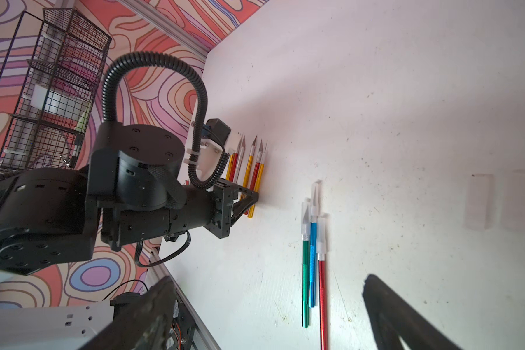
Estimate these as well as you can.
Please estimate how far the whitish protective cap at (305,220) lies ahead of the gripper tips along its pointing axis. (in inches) 6.0
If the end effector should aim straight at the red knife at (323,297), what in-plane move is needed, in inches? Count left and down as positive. -2.4, +5.4
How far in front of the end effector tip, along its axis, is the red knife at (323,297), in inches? 3.3
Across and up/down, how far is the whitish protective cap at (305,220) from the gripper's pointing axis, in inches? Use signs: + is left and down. -1.8, +3.3
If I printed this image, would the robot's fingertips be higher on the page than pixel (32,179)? no
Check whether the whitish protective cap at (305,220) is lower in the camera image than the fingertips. no
